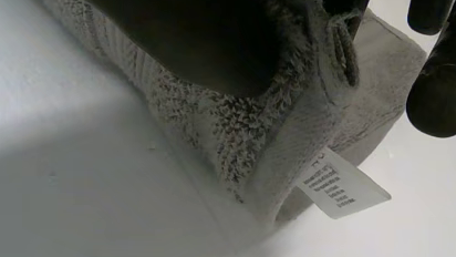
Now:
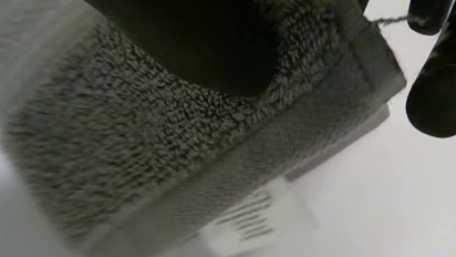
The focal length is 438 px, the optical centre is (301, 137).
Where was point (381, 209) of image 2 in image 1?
out of view
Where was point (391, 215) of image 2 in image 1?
out of view
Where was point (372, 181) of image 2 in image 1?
out of view
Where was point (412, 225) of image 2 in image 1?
out of view
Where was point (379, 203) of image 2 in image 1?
out of view
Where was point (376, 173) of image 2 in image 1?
out of view
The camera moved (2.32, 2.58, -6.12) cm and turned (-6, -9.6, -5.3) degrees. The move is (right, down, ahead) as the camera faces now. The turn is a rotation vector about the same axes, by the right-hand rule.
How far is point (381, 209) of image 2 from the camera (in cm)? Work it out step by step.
Match in image 1: out of view, so can't triangulate
Depth ≈ 31.5 cm
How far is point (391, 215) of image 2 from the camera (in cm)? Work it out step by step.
Match in image 1: out of view, so can't triangulate
Depth ≈ 32.0 cm
